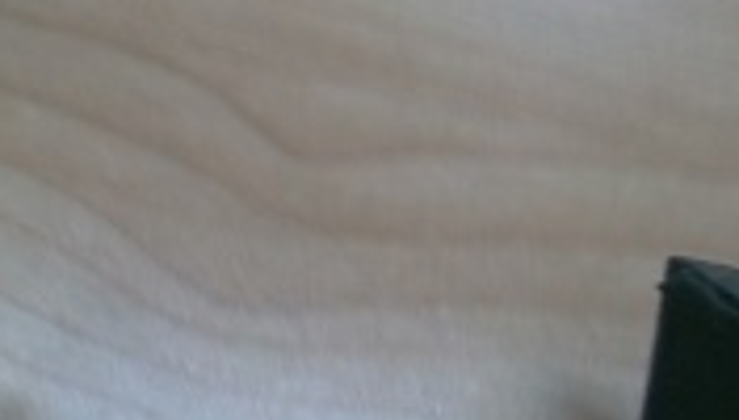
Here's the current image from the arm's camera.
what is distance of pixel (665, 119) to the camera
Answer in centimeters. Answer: 15.0 cm
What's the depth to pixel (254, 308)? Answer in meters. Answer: 0.122 m
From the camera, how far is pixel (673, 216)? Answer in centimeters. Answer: 14.0 cm
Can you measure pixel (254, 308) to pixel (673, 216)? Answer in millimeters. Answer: 63 mm
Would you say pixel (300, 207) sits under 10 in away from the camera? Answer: yep
